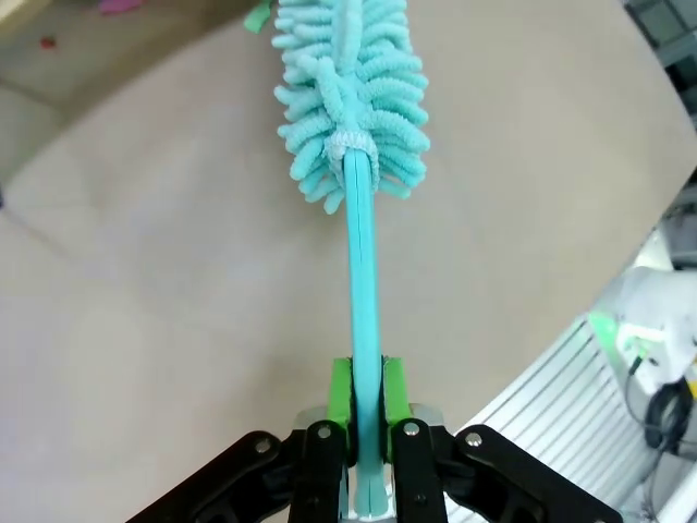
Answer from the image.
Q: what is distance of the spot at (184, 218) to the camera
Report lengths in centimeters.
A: around 28.3 cm
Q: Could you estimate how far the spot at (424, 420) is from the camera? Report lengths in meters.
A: around 0.112 m
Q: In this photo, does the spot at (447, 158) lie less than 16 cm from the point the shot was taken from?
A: no
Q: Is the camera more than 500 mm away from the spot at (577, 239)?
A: no
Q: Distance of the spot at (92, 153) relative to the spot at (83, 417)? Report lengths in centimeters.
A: around 22.0 cm
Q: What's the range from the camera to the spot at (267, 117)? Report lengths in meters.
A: around 0.299 m
